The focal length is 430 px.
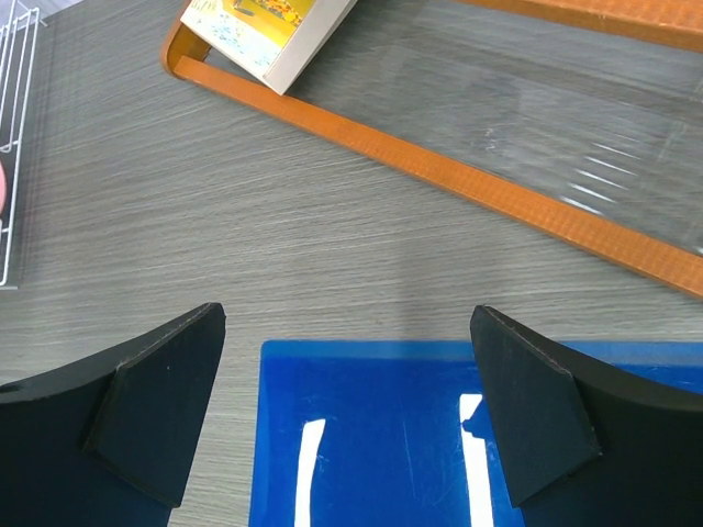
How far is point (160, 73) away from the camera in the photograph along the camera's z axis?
1.517ft

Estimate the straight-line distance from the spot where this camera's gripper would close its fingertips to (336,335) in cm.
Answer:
18.1

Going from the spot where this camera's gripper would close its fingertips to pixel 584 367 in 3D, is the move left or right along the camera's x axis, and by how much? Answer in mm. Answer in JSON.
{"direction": "right", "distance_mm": 51}

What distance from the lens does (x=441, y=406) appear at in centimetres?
28.4

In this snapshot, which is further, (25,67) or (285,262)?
(25,67)

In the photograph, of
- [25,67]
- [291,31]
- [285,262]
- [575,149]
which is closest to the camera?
[575,149]

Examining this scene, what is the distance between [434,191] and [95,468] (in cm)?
27.8

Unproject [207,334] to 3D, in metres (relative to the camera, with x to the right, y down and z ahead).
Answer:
(-0.045, 0.022, 0.132)

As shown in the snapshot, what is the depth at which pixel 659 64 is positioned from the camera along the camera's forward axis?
0.270 meters

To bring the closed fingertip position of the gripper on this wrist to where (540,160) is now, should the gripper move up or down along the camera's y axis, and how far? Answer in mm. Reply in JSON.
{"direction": "up", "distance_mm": 87}

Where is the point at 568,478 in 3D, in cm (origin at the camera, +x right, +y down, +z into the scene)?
(4.2, 4.2, 8.3)

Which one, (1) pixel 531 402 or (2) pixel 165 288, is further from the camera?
(2) pixel 165 288

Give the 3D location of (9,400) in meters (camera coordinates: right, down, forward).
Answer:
(-0.052, 0.021, 0.064)

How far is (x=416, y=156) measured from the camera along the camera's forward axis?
0.305 meters

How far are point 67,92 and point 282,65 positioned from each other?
1.205 feet

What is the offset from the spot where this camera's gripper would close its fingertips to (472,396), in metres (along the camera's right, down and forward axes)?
(0.080, 0.069, 0.129)

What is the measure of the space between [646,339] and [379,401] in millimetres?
170

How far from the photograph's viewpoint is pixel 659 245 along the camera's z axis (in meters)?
0.239

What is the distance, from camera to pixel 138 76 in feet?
1.561

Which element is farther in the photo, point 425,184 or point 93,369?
point 425,184

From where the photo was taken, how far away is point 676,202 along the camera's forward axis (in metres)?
0.254

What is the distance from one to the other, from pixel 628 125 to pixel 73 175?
1.785 feet

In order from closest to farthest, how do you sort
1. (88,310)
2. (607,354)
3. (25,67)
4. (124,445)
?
(124,445) < (607,354) < (88,310) < (25,67)

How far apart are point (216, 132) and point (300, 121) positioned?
0.359 feet

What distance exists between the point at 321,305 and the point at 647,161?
239mm

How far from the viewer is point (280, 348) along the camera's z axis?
34.1cm

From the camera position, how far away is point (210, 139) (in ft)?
1.361
